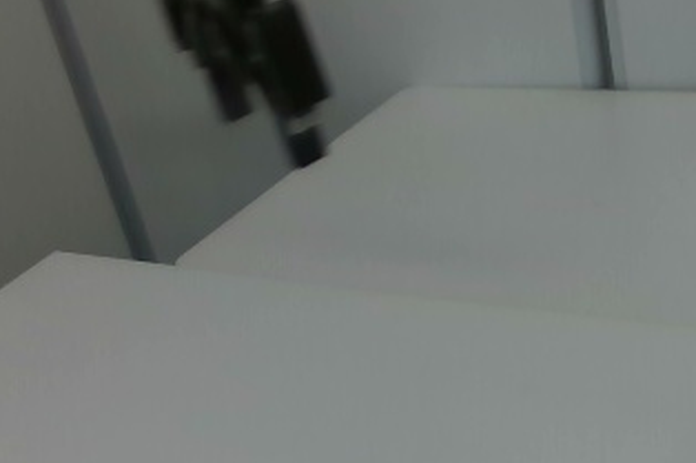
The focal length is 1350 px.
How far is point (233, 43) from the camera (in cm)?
75.6
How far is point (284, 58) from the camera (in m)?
0.730
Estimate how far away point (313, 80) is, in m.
0.747
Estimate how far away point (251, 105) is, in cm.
86.0
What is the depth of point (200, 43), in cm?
80.1
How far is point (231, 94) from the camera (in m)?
0.849
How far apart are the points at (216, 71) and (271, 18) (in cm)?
12.8
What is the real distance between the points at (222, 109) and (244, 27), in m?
0.115
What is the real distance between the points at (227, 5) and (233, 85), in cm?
11.1
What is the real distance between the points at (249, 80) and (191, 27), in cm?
5.6
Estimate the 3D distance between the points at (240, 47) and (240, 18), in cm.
2.5
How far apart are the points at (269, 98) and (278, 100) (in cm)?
0.6
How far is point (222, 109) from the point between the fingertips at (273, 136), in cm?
4.6
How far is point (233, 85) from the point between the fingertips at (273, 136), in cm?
4.8
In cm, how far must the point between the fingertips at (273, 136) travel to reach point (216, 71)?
5.6
